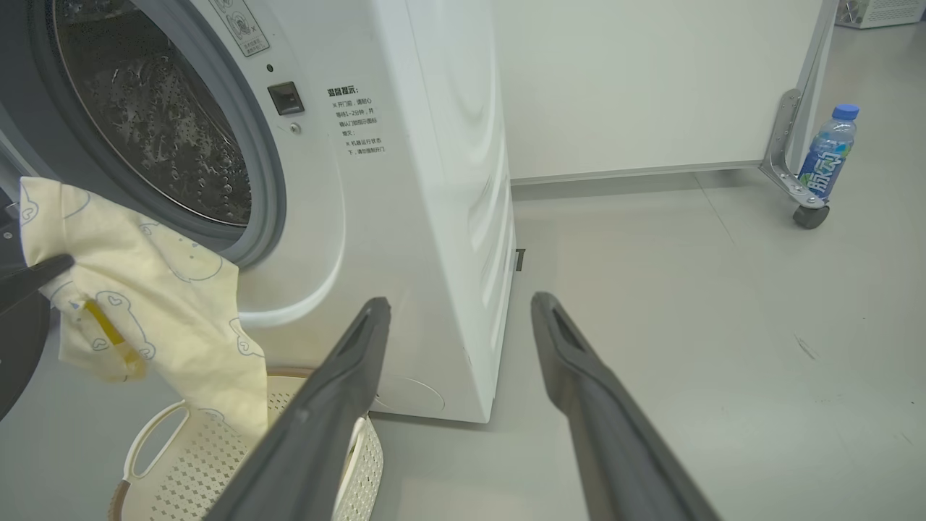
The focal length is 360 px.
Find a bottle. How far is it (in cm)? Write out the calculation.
Position in the image: (830, 145)
Opposite edges: (813, 141), (846, 156)
Span in pixels = sqrt((846 - 813)**2 + (156 - 141)**2) = 36 px
Physical span ~ 6.8 cm
Distance = focal length * physical span / span in pixels = 360 * 6.8 / 36 = 68.0 cm
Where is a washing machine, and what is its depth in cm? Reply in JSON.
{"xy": [281, 121], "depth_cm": 27.6}
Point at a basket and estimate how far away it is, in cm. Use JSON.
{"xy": [171, 493], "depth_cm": 43.9}
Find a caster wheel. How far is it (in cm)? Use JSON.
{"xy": [808, 215], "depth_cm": 70.4}
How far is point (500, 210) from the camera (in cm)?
60.7
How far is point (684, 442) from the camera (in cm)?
45.5
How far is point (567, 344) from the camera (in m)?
0.09
